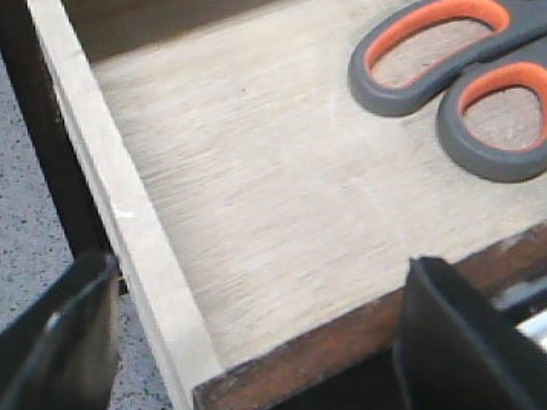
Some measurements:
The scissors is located 206 mm from the end effector's fingertips.
